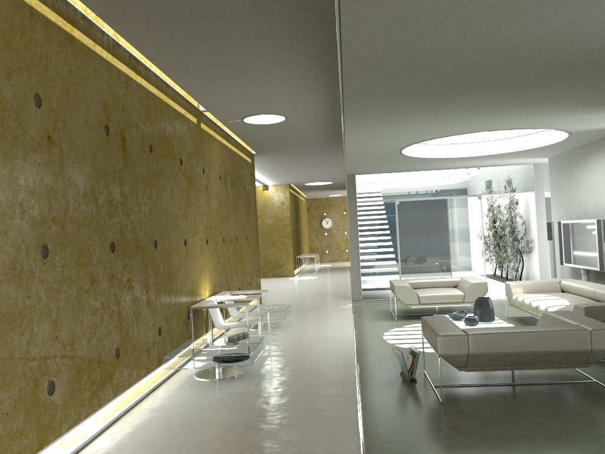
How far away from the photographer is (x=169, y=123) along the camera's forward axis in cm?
609

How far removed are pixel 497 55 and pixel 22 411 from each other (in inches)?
156

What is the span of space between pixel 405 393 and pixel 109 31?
13.6ft

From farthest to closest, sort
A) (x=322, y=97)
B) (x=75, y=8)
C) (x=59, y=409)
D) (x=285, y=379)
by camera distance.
(x=322, y=97)
(x=285, y=379)
(x=75, y=8)
(x=59, y=409)

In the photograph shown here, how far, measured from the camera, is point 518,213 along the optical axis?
39.6 feet

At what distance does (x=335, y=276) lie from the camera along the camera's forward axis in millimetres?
17588

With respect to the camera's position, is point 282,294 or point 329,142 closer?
point 329,142

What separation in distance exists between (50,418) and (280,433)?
1.59 metres

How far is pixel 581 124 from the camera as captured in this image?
6.77 metres

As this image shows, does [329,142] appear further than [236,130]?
Yes

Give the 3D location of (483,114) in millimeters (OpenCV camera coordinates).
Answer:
(2027, -1254, 5866)

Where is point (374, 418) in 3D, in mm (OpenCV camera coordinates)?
(562, 1502, 4104)

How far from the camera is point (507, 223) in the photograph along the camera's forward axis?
42.4 ft

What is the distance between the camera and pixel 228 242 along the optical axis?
8753 millimetres

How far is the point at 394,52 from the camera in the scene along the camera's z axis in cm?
365

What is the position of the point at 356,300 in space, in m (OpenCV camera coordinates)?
(1.16, 1.58, 11.24)

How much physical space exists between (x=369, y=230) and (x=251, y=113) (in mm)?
4492

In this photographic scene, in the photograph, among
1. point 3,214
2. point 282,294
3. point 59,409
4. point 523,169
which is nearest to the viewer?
point 3,214

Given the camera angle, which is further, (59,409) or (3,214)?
(59,409)

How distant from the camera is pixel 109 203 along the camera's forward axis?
443 cm

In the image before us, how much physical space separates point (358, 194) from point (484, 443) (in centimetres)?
803

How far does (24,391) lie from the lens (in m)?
3.17

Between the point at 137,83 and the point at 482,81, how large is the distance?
10.7ft
